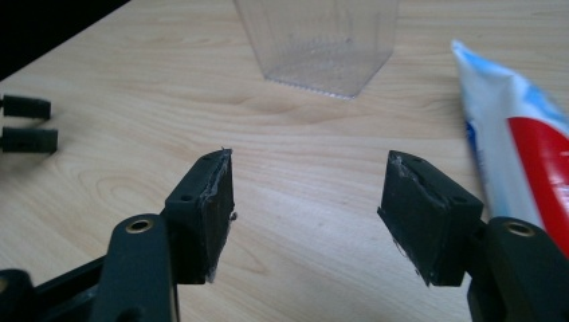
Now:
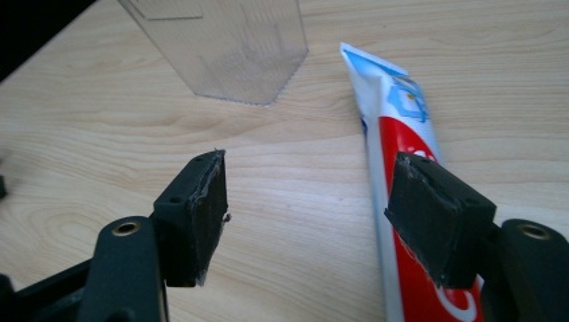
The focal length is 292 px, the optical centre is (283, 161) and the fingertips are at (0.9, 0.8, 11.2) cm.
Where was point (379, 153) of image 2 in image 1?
[511, 156]
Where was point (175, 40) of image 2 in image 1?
[261, 17]
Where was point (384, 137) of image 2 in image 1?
[519, 139]
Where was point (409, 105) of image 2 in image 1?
[553, 108]
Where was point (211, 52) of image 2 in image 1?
[296, 37]
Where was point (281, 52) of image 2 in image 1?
[374, 46]
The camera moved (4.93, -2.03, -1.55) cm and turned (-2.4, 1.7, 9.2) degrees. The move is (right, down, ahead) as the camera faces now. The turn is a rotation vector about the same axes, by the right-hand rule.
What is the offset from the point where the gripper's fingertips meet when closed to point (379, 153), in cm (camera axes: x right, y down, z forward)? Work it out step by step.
In image 1: (511, 156)
Lens distortion: small
Without the rotation = (511, 156) rotated by (2.4, -1.7, -9.2) degrees = (494, 109)
Disparity in x = 494 - 379 = 115 px
Pixels from centre = 494 - 283 = 211 px
Depth = (focal length × move right - pixels from centre × move ahead) / disparity = (292 × 4.93 - 211 × (-1.55)) / 115 = (1439.56 - (-327.05)) / 115 = 1766.61 / 115 = 15.4 cm
Right of the camera = (x - centre x) × depth / focal length = (379 - 283) × 15.4 / 292 = 5.1 cm
Down from the camera = (y - centre y) × depth / focal length = (153 - 161) × 15.4 / 292 = -0.4 cm
From the fingertips = (right, down, depth) - fingertips = (5.1, -0.4, 15.4) - (0.9, 0.8, 11.2) = (4.2, -1.2, 4.2) cm
Between the fingers? no
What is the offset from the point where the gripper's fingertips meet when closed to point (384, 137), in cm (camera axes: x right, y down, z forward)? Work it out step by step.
In image 1: (519, 139)
Lens distortion: small
Without the rotation = (519, 139) rotated by (2.4, -1.7, -9.2) degrees = (499, 91)
Disparity in x = 499 - 384 = 115 px
Pixels from centre = 499 - 283 = 216 px
Depth = (focal length × move right - pixels from centre × move ahead) / disparity = (292 × 4.93 - 216 × (-1.55)) / 115 = (1439.56 - (-334.8)) / 115 = 1774.36 / 115 = 15.4 cm
Right of the camera = (x - centre x) × depth / focal length = (384 - 283) × 15.4 / 292 = 5.3 cm
Down from the camera = (y - centre y) × depth / focal length = (137 - 161) × 15.4 / 292 = -1.3 cm
From the fingertips = (right, down, depth) - fingertips = (5.3, -1.3, 15.4) - (0.9, 0.8, 11.2) = (4.4, -2.1, 4.2) cm
Between the fingers? no
